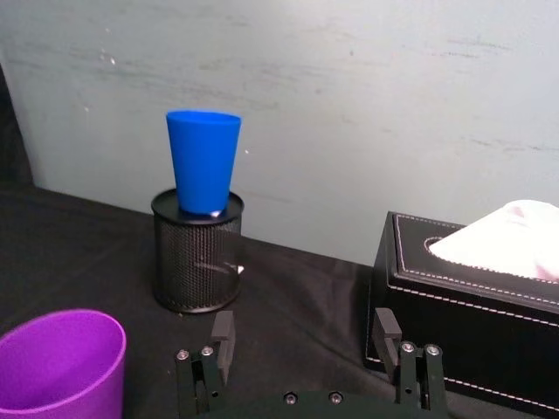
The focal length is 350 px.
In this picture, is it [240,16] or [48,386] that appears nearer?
[48,386]

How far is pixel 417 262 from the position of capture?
270 mm

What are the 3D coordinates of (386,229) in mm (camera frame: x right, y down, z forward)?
(109, 19, 346)

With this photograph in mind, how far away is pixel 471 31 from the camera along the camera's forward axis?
0.528 meters

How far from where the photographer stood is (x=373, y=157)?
64.4 cm

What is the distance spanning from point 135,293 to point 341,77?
1.604 feet

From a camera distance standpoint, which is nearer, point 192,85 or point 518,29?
point 518,29

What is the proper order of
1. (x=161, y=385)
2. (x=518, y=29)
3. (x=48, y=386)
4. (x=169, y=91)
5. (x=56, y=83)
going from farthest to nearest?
(x=56, y=83)
(x=169, y=91)
(x=518, y=29)
(x=161, y=385)
(x=48, y=386)

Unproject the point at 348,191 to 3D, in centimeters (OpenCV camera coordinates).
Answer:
(13.9, -3.7, 68.2)

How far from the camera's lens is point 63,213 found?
0.475 metres

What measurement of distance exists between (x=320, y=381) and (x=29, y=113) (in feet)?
3.159

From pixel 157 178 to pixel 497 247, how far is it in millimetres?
718

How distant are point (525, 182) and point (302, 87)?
420mm

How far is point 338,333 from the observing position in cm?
32.0

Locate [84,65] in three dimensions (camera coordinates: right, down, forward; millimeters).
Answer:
(-434, -323, 761)

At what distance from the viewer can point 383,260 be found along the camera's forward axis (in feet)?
1.017

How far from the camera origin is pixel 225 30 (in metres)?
0.640

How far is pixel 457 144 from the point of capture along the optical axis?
592 millimetres

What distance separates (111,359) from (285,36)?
0.583 m

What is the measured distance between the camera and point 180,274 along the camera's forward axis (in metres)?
0.309

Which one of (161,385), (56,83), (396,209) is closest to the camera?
(161,385)

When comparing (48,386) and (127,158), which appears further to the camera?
(127,158)

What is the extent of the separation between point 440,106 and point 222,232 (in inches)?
18.53
